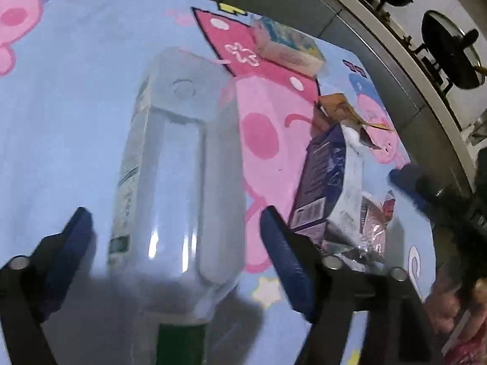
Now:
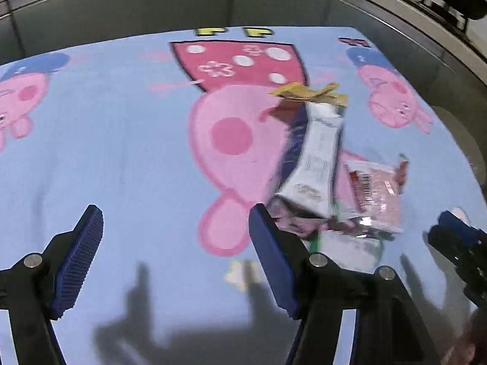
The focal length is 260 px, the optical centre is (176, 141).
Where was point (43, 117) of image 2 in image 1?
[31, 53]
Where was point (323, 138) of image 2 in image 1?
[355, 166]
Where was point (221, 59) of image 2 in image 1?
[246, 44]
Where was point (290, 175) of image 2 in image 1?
[335, 200]
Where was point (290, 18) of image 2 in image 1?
[287, 20]
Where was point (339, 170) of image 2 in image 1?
hidden
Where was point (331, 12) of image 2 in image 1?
[330, 27]
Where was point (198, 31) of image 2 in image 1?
[220, 6]
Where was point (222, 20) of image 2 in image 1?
out of view
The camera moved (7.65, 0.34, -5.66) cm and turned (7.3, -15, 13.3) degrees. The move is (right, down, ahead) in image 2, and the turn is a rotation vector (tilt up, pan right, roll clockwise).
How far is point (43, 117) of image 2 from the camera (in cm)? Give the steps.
Same point in image 1: (31, 53)
Lens distortion: too large to triangulate
Depth ≈ 28.0 cm
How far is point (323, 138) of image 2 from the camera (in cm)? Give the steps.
Same point in image 1: (355, 166)
Lens distortion: too large to triangulate
Depth ≈ 19.3 cm
